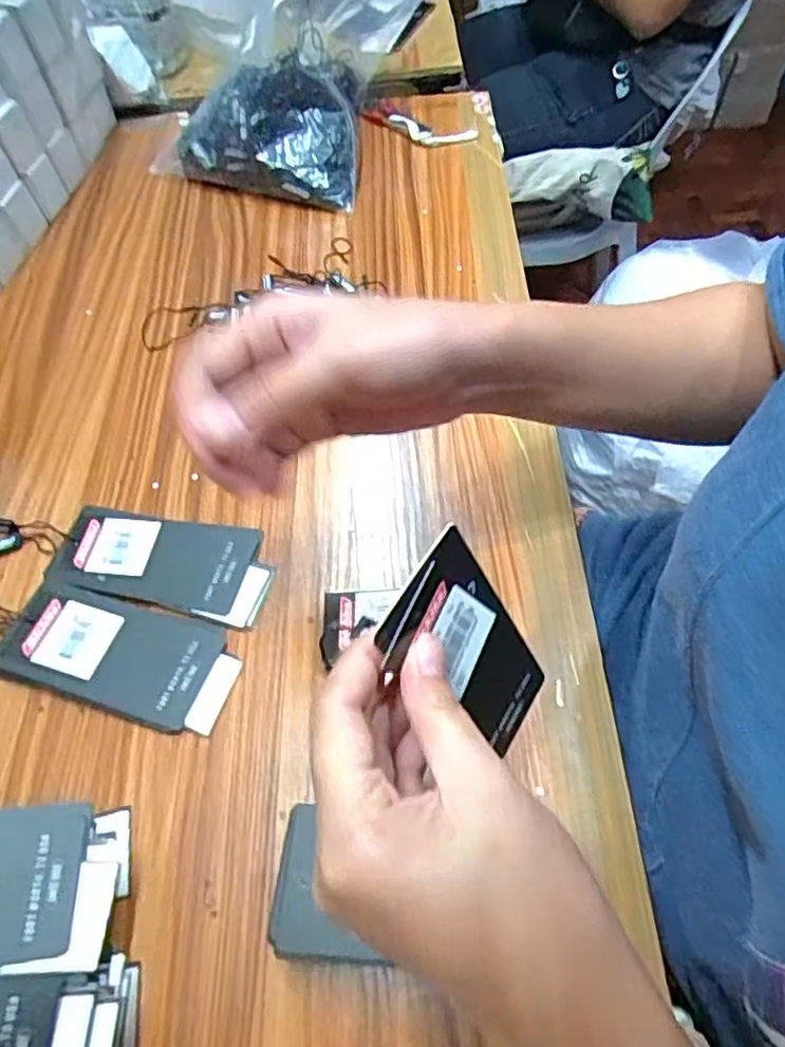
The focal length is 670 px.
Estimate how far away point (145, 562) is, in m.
0.37
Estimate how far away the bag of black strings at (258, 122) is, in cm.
56.8
